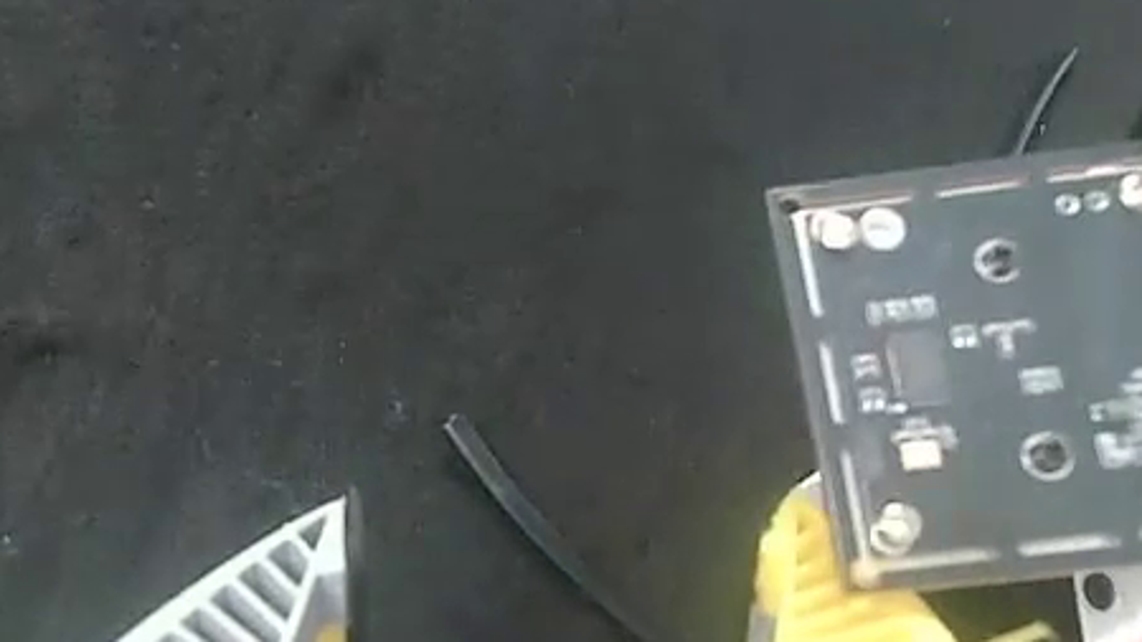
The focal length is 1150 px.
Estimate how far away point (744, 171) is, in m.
0.264
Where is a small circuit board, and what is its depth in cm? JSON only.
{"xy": [1031, 384], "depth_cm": 10.6}
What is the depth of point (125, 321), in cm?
21.0
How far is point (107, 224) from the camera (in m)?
0.217
